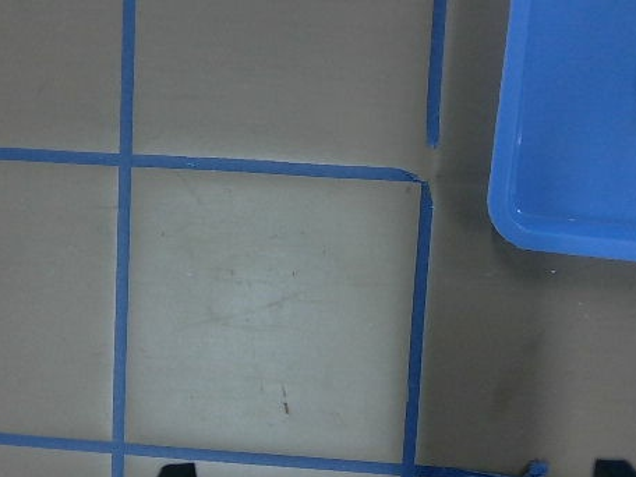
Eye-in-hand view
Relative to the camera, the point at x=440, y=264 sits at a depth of 0.50 m.
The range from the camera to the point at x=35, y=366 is 0.54 m.
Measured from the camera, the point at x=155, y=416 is 0.53 m away.
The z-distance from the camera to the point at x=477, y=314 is 0.50 m.
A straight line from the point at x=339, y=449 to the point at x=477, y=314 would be 0.15 m long.
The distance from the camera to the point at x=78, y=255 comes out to 0.53 m.
